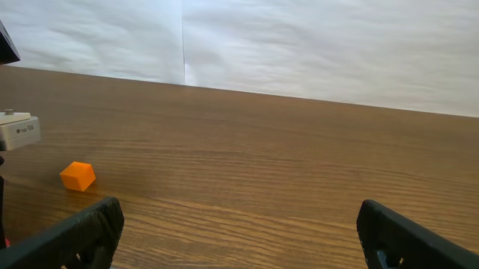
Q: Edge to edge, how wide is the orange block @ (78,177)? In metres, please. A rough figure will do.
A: 0.04 metres or so.
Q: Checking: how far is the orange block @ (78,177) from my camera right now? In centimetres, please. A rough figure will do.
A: It's 31 centimetres away.
